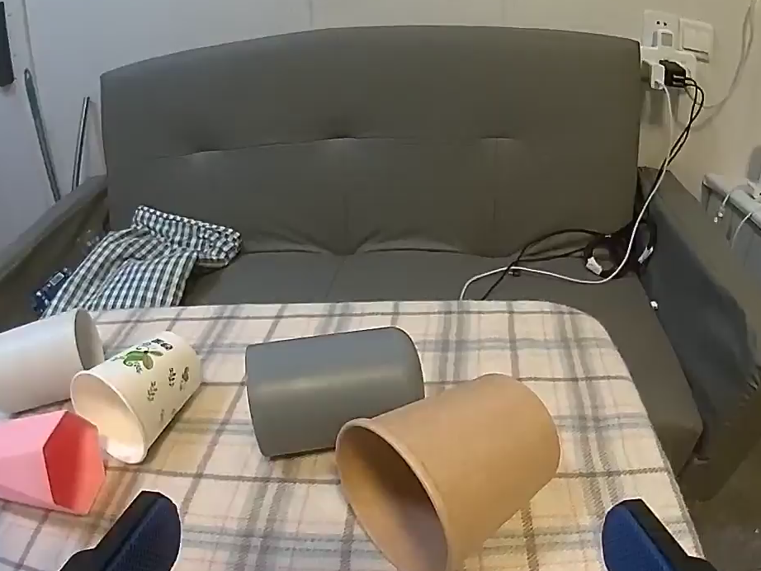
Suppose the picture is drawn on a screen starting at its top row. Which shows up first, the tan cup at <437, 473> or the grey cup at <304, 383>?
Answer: the grey cup
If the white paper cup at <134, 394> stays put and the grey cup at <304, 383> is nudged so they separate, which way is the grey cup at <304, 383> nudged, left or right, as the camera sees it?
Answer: right
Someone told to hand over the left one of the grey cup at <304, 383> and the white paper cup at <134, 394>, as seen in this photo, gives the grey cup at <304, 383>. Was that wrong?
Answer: yes
